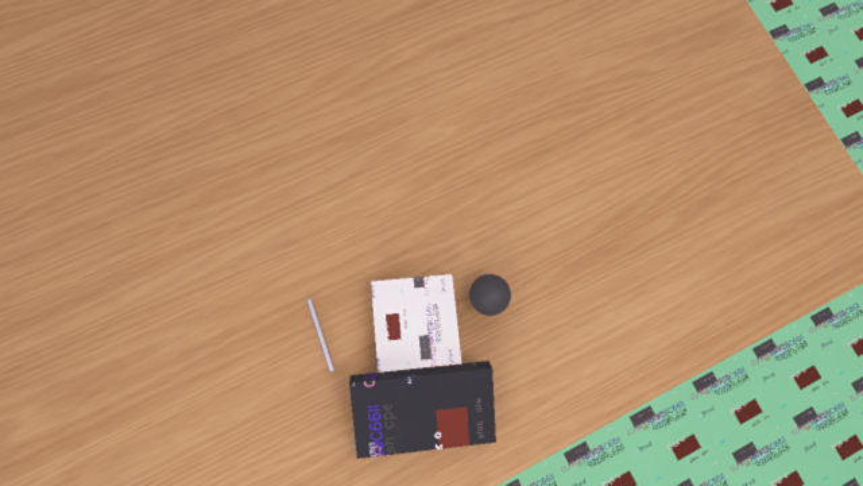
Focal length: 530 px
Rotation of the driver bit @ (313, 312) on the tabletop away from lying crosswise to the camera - 70 degrees
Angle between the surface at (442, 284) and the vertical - 90 degrees
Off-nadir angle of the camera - 13 degrees
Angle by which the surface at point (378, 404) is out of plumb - 67 degrees
